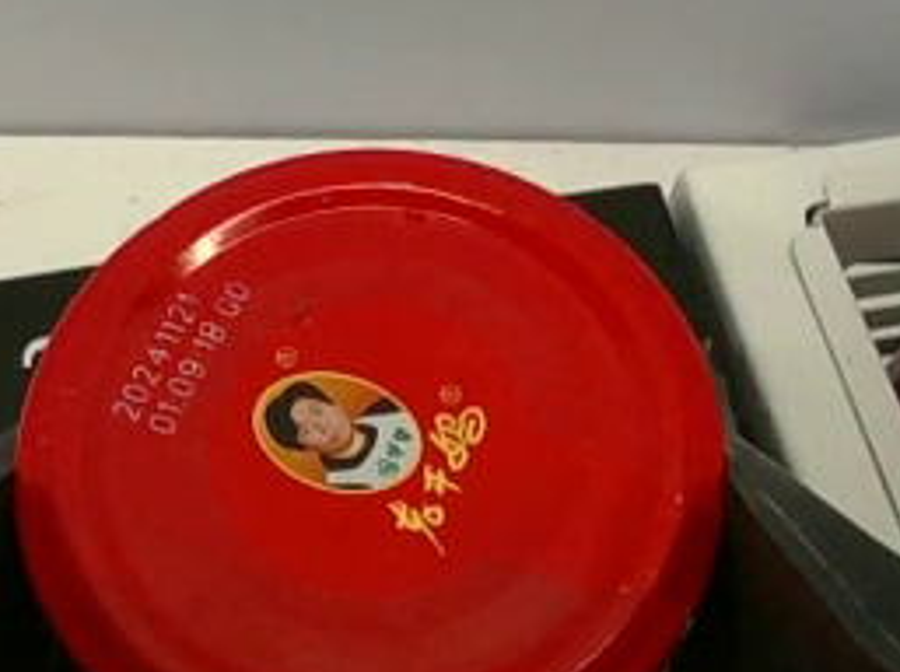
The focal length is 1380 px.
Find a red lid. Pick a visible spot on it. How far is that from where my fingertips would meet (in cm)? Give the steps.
Where the fingertips would meet: pixel (376, 467), depth ≈ 14.9 cm
Red lid: pixel (376, 425), depth ≈ 12.6 cm
Forward = object depth - fingertip depth = 12.6 - 14.9 = -2.3 cm
Right of the fingertips ≈ 0.1 cm
Down from the fingertips ≈ -0.6 cm
Distance = sqrt(forward^2 + right^2 + down^2) = sqrt((-2.3)^2 + 0.1^2 + (-0.6)^2) = 2.4 cm
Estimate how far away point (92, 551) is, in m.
0.118
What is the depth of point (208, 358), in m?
0.129
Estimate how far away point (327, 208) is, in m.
0.139
